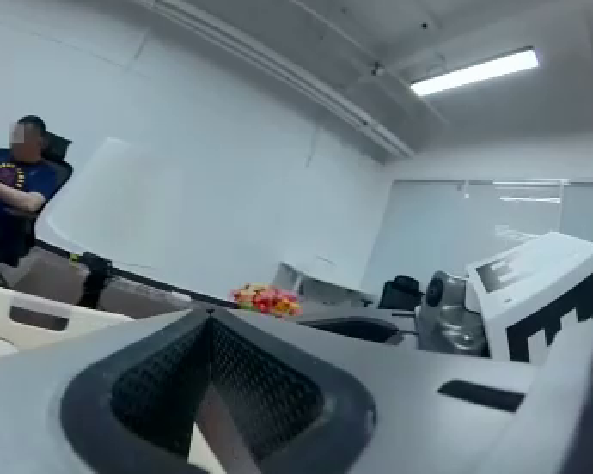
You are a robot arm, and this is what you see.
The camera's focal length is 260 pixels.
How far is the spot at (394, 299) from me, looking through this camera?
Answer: Approx. 3.099 m
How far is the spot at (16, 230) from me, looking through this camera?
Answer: Approx. 0.780 m
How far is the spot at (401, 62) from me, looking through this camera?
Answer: Approx. 2.772 m
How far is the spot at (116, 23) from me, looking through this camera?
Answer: Approx. 1.672 m
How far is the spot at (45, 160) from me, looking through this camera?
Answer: Approx. 0.966 m
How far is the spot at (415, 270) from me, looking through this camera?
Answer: Approx. 3.275 m
